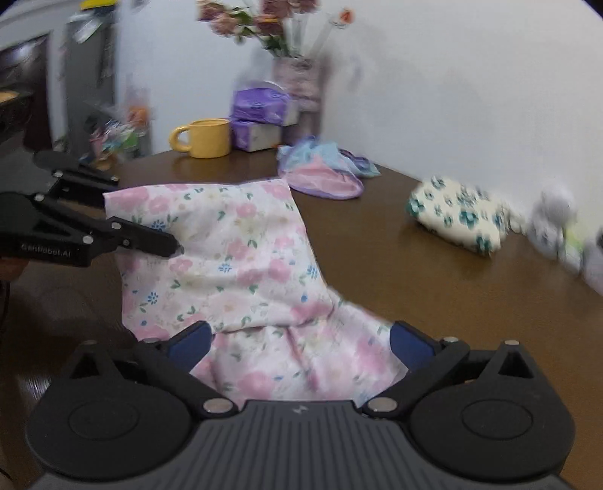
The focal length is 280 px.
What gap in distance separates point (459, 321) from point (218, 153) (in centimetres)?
55.5

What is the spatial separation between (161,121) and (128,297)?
165.4 cm

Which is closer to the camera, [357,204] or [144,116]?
[357,204]

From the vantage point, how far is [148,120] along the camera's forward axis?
1521mm

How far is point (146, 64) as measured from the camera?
52.75 inches

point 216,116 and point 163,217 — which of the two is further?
point 216,116

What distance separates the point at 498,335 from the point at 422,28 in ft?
2.05

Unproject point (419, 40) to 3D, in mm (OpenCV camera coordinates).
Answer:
(263, -479, 450)

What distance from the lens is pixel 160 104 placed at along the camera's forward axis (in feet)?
4.45

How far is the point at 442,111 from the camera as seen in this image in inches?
19.70

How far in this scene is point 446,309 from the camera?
10.20 inches

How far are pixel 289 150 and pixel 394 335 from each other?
0.49 meters

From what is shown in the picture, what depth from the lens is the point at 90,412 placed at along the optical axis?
0.139ft

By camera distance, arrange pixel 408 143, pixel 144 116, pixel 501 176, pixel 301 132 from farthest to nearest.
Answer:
pixel 144 116
pixel 301 132
pixel 408 143
pixel 501 176

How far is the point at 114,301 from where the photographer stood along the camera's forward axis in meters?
0.23

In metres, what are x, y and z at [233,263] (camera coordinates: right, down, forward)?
(-0.051, 0.006, 0.205)

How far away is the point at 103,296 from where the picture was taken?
22.9 centimetres

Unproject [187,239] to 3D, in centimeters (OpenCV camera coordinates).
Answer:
(-8.3, -1.2, 19.5)

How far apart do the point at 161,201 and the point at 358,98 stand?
621 millimetres

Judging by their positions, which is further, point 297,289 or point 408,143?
point 408,143

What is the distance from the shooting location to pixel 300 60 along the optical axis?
563mm

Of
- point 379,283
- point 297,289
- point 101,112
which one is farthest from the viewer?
point 101,112

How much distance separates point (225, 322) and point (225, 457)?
15.4cm
